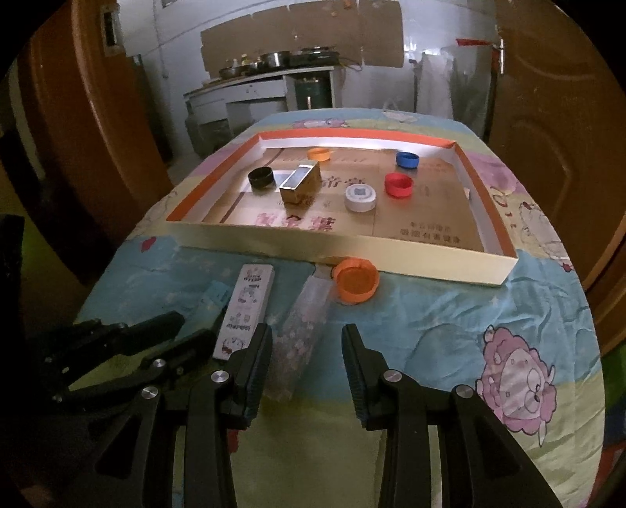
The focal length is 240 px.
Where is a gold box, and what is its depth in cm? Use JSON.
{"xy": [301, 183], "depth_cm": 22.9}
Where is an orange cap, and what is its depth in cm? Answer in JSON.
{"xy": [356, 279], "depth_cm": 16.0}
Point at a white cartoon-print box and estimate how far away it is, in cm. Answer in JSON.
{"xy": [245, 308], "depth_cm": 15.5}
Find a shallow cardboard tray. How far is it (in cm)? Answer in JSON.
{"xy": [391, 266], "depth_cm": 16.3}
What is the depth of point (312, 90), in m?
1.378
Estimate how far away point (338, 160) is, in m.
0.290
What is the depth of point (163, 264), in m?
0.205
